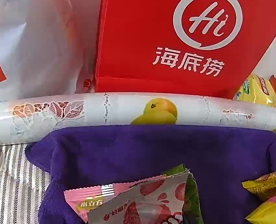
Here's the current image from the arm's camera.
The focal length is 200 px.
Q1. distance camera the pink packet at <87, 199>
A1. 13.8 cm

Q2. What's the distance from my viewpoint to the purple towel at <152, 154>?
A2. 23.2 cm

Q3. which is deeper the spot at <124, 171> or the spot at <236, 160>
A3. the spot at <236, 160>

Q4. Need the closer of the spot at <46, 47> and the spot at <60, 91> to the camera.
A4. the spot at <46, 47>

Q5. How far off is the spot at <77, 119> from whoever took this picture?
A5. 20.1 cm

